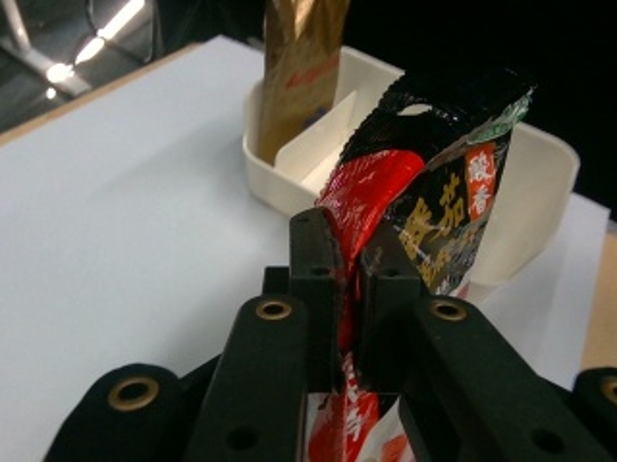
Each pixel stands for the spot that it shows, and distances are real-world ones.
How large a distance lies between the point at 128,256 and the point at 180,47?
52.64 inches

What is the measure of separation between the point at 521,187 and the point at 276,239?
212 mm

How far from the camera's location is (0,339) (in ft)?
0.848

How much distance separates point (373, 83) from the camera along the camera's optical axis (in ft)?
1.250

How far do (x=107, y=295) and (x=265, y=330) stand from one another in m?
0.262

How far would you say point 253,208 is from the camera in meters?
0.362

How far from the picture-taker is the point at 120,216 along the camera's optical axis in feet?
1.103

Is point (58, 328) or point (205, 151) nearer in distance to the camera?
point (58, 328)

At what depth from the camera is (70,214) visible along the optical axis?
0.330 meters

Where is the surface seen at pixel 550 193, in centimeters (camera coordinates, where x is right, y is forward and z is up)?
(18.4, 32.3, 2.9)

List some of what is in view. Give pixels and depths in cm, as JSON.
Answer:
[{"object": "tray", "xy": [525, 181], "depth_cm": 35.5}, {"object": "gold pouch", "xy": [303, 66], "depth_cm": 31.2}, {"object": "packet", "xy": [427, 193], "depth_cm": 12.9}]

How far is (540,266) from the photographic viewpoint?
369mm

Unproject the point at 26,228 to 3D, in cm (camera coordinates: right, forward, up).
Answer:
(-21.8, 31.5, 0.2)

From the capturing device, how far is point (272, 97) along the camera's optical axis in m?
0.315

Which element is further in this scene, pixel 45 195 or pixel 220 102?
pixel 220 102

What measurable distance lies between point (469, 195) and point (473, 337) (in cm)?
9.9

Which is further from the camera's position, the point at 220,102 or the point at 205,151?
the point at 220,102

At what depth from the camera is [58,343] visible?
0.863 feet
